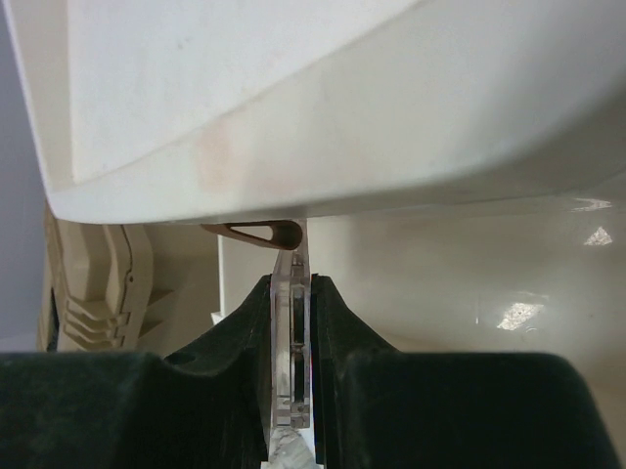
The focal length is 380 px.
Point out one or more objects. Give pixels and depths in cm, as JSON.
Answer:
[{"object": "thin palette", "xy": [291, 390], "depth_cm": 11.3}]

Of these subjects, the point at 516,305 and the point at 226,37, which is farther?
the point at 516,305

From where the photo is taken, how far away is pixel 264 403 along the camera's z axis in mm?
89

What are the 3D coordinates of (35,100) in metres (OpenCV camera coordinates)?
(-0.155, -0.076, 0.209)

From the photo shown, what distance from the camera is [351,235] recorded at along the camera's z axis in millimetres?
257

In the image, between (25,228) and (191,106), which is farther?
(25,228)

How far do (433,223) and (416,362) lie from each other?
18.7 centimetres

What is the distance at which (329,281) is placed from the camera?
5.47 inches

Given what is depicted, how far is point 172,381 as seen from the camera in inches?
1.59

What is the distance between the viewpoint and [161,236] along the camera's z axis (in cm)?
39.9

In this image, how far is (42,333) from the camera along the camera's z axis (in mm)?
570

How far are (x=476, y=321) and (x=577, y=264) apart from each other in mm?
55

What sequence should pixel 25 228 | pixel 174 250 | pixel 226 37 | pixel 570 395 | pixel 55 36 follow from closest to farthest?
pixel 570 395 < pixel 226 37 < pixel 55 36 < pixel 174 250 < pixel 25 228

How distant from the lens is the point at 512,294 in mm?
183

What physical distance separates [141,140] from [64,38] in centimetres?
15.1

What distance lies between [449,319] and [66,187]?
223 mm

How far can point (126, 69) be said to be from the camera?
0.128 m

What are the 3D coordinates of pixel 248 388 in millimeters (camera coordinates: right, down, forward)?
(-12, 28, 70)
